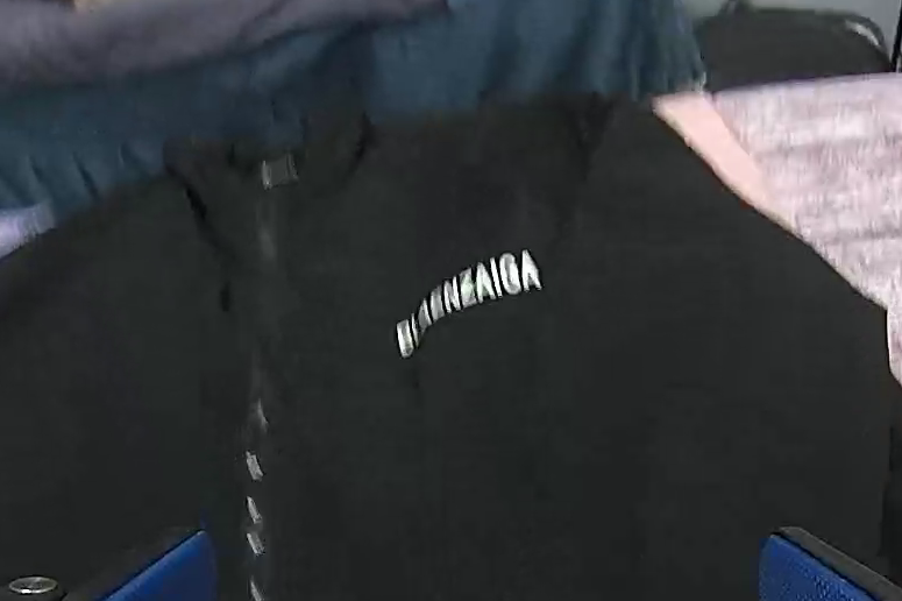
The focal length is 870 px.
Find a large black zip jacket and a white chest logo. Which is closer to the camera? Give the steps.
Large black zip jacket: pixel (490, 396), depth ≈ 39.0 cm
White chest logo: pixel (503, 276), depth ≈ 43.7 cm
Compare the depths: 39.0 < 43.7
Answer: large black zip jacket
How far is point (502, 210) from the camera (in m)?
0.465
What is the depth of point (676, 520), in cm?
33.0
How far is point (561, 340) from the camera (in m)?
0.398
